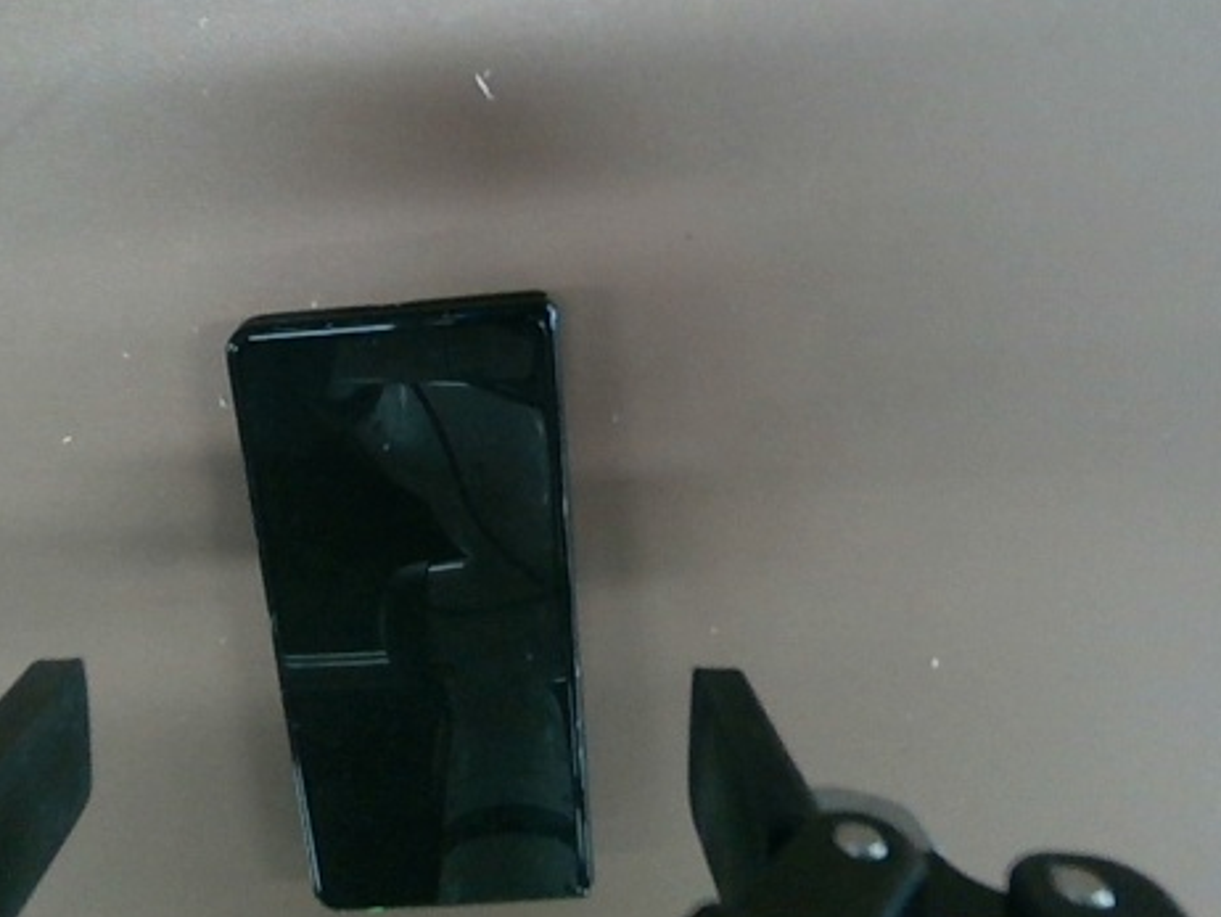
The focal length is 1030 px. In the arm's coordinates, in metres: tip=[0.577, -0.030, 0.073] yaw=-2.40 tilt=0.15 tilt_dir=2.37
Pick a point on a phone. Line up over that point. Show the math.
Phone: at (403, 432)
Spot straight below the gripper: (411, 509)
Offset right in the image ~ -0.001 m
Offset up in the image ~ 0.018 m
Image right, in the arm's axes = (cos(yaw), sin(yaw)) = (cos(-2.40), sin(-2.40)) = (-0.737, -0.675)
Image up, in the arm's axes = (-sin(yaw), cos(yaw)) = (0.675, -0.737)
Move = offset right * image right + offset up * image up = -0.001 * (-0.737, -0.675) + 0.018 * (0.675, -0.737) = (0.013, -0.013) m
Goal = tip + move = (0.577, -0.030) + (0.013, -0.013) = (0.590, -0.043) m
Length of the move = sqrt(0.013**2 + (-0.013)**2) = 0.018 m
Lined up already (within 0.02 m)? 0.018 < 0.02, so yes
